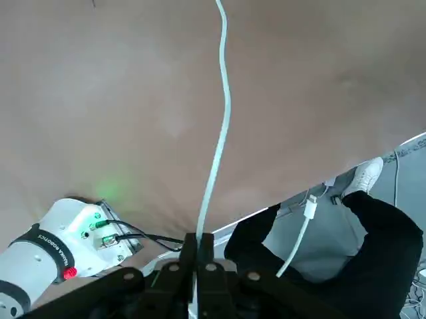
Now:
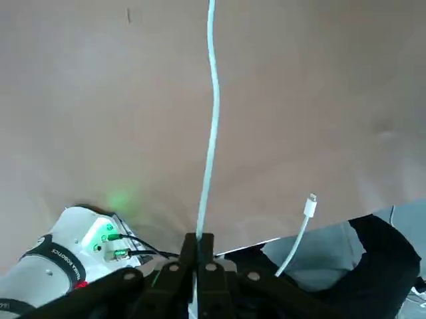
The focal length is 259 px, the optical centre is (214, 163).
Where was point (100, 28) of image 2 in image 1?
[70, 16]
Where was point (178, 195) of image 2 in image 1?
[160, 175]
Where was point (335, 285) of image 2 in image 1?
[339, 271]
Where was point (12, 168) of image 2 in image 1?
[2, 166]
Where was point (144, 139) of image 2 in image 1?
[121, 121]
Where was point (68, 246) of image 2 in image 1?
[55, 232]
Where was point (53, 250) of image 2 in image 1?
[39, 236]
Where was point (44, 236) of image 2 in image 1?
[32, 225]
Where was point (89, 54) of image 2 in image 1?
[63, 42]
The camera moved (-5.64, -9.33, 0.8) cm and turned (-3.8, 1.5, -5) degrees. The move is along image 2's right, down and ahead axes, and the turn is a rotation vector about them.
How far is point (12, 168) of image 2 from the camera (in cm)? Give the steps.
Same point in image 1: (2, 166)
Lens distortion: small
With the camera's turn undone = (2, 166) rotated by (3.8, -1.5, 5) degrees = (-9, 129)
Parallax in y = 129 - 168 = -39 px
Pixels from centre = 129 - 163 = -34 px
Depth = (focal length * move down - pixels from centre * move ahead) / parallax = (259 * (-9.33) - (-34) * 0.8) / (-39) = (-2416.47 - (-27.2)) / (-39) = -2389.27 / (-39) = 61.3 cm
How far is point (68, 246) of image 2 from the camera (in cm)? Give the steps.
Same point in image 1: (55, 232)
Lens distortion: small
With the camera's turn undone = (55, 232) rotated by (3.8, -1.5, 5) degrees = (43, 201)
Parallax in y = 201 - 246 = -45 px
Pixels from centre = 201 - 163 = 38 px
Depth = (focal length * move down - pixels from centre * move ahead) / parallax = (259 * (-9.33) - 38 * 0.8) / (-45) = (-2416.47 - 30.4) / (-45) = -2446.87 / (-45) = 54.4 cm
